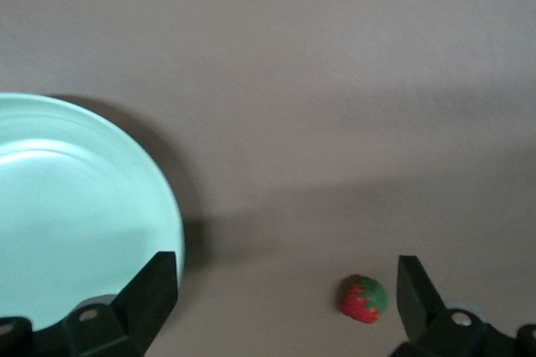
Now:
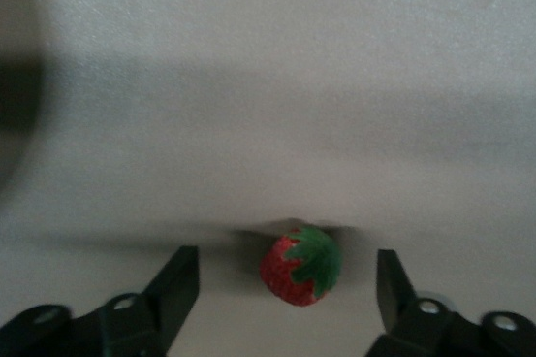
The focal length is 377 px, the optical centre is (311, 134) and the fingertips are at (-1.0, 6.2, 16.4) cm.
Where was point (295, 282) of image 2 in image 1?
[367, 310]
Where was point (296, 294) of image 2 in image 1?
[372, 317]
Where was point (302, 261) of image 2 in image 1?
[369, 298]
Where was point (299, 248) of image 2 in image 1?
[365, 292]
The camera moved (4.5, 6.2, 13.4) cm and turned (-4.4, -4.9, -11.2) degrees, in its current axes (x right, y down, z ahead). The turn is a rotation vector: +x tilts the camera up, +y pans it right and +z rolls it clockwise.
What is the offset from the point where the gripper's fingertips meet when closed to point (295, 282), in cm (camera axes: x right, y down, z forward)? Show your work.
Same point in image 1: (367, 310)
Lens distortion: small
Without the rotation = (367, 310) rotated by (4.4, 4.9, 11.2) degrees = (366, 288)
Parallax in x = 366 − 295 = 71 px
Pixels from centre = 366 − 311 = 55 px
Depth = (focal length × move right − pixels from centre × move ahead) / parallax = (377 × 4.5 − 55 × 13.4) / 71 = (1696.5 − 737) / 71 = 959.5 / 71 = 13.5 cm
Right of the camera = (x − centre x) × depth / focal length = (295 − 311) × 13.5 / 377 = -0.6 cm
Down from the camera = (y − centre y) × depth / focal length = (282 − 134) × 13.5 / 377 = 5.3 cm
Offset = (right, down, depth) − fingertips = (-0.6, 5.3, 13.5) − (-1.0, 6.2, 16.4) = (0.4, -0.9, -2.9) cm
Would the fingertips close on that exact spot? maybe
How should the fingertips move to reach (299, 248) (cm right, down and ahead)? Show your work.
Same point in image 1: (365, 292)
Lens distortion: small
Without the rotation = (365, 292) rotated by (4.4, 4.9, 11.2) degrees = (367, 271)
Parallax in x = 367 − 299 = 68 px
Pixels from centre = 367 − 311 = 56 px
Depth = (focal length × move right − pixels from centre × move ahead) / parallax = (377 × 4.5 − 56 × 13.4) / 68 = (1696.5 − 750.4) / 68 = 946.1 / 68 = 13.9 cm
Right of the camera = (x − centre x) × depth / focal length = (299 − 311) × 13.9 / 377 = -0.4 cm
Down from the camera = (y − centre y) × depth / focal length = (248 − 134) × 13.9 / 377 = 4.2 cm
Offset = (right, down, depth) − fingertips = (-0.4, 4.2, 13.9) − (-1.0, 6.2, 16.4) = (0.6, -2.0, -2.5) cm
Would the fingertips close on that exact spot? no
